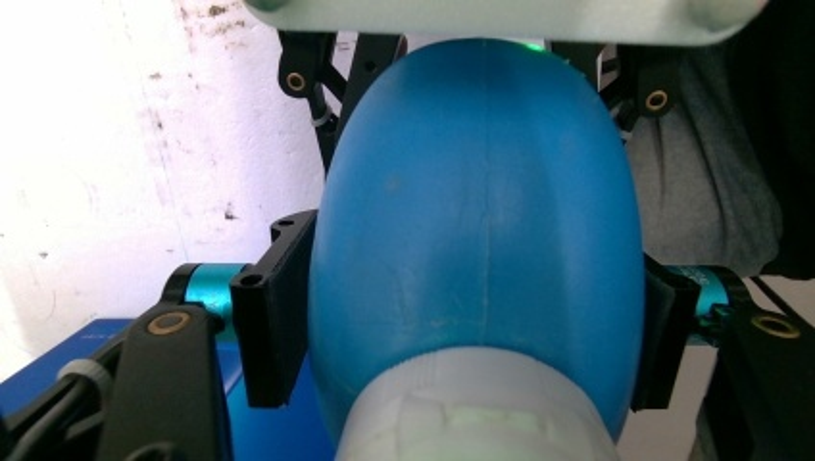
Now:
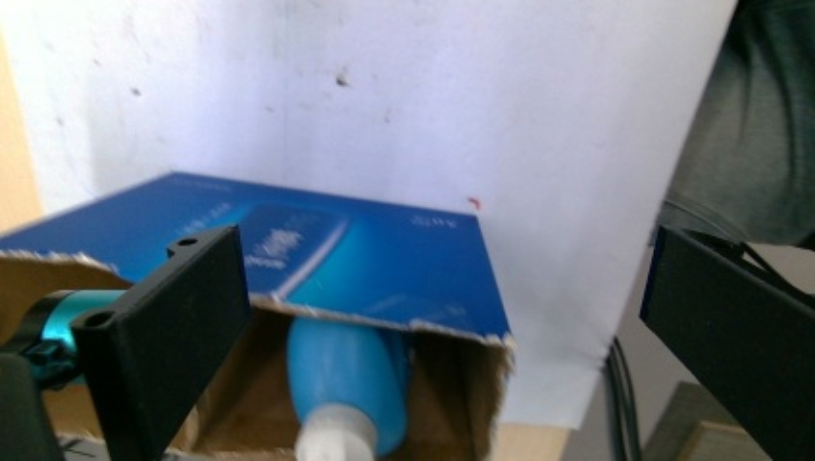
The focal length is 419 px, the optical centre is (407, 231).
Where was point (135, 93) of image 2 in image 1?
[43, 256]
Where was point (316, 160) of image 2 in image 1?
hidden
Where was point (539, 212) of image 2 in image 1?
hidden
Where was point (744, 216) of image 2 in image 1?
[686, 261]
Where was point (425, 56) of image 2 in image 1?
[303, 181]
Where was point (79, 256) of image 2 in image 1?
out of view
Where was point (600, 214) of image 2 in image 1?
hidden
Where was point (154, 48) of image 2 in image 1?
[51, 214]
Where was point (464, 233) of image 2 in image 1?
hidden
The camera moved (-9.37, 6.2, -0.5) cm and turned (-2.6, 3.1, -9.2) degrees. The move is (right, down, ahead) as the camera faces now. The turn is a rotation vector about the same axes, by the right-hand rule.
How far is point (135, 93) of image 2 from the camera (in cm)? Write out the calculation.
Same point in image 1: (43, 256)
Lens distortion: small
With the camera's turn undone = (43, 256) rotated by (2.6, -3.1, 9.2) degrees = (3, 174)
Shift in x = 3 - 135 = -132 px
Pixels from centre = 3 - 407 = -404 px
Depth = (focal length × move right - pixels from centre × move ahead) / shift = (419 × (-9.37) - (-404) × (-0.5)) / (-132) = (-3926.03 - 202) / (-132) = -4128.03 / (-132) = 31.3 cm
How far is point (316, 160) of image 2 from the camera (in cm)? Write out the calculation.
Same point in image 1: hidden, so can't triangulate
Estimated depth ≈ 32.2 cm
